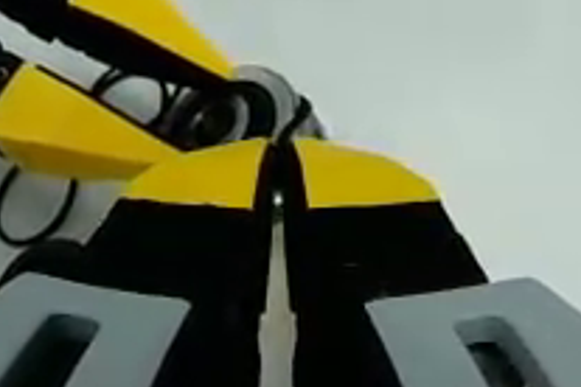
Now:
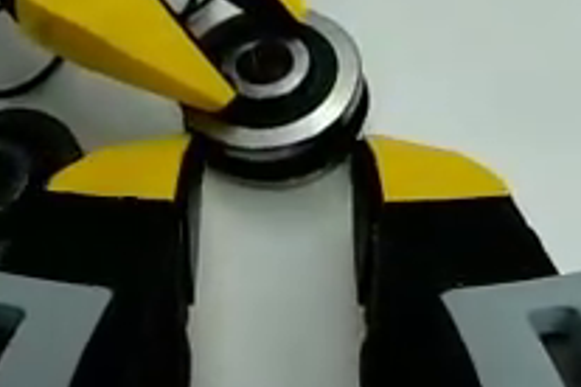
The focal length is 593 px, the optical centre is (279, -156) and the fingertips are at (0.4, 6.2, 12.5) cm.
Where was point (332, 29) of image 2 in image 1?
[262, 74]
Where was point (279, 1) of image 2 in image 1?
[206, 69]
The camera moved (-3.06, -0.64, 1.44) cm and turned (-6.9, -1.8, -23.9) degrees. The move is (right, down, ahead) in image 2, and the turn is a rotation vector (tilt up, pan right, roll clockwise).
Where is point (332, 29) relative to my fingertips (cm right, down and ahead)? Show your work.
Match in image 1: (262, 74)
Lens distortion: noticeable, but triangulation still works here
Without the rotation = (262, 74) rotated by (6.9, 1.8, 23.9) degrees = (207, -25)
Parallax in x = 207 - 332 = -125 px
Pixels from centre = 207 - 279 = -72 px
Depth = (focal length * move right - pixels from centre * move ahead) / parallax = (593 * (-3.06) - (-72) * 1.44) / (-125) = (-1814.58 - (-103.68)) / (-125) = -1710.9 / (-125) = 13.7 cm
Right of the camera = (x - centre x) * depth / focal length = (332 - 279) * 13.7 / 593 = 1.2 cm
Down from the camera = (y - centre y) * depth / focal length = (29 - (-156)) * 13.7 / 593 = 4.3 cm
From the fingertips = (right, down, depth) - fingertips = (1.2, 4.3, 13.7) - (0.4, 6.2, 12.5) = (0.8, -1.9, 1.2) cm
Between the fingers? maybe
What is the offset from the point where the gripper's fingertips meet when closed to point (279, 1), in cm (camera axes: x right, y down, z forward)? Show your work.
Match in image 1: (206, 69)
Lens distortion: noticeable, but triangulation still works here
Without the rotation = (206, 69) rotated by (6.9, 1.8, 23.9) degrees = (159, -51)
Parallax in x = 159 - 279 = -120 px
Pixels from centre = 159 - 279 = -120 px
Depth = (focal length * move right - pixels from centre * move ahead) / parallax = (593 * (-3.06) - (-120) * 1.44) / (-120) = (-1814.58 - (-172.8)) / (-120) = -1641.78 / (-120) = 13.7 cm
Right of the camera = (x - centre x) * depth / focal length = (279 - 279) * 13.7 / 593 = 0.0 cm
Down from the camera = (y - centre y) * depth / focal length = (1 - (-156)) * 13.7 / 593 = 3.6 cm
From the fingertips = (right, down, depth) - fingertips = (0.0, 3.6, 13.7) - (0.4, 6.2, 12.5) = (-0.4, -2.6, 1.2) cm
Between the fingers? no
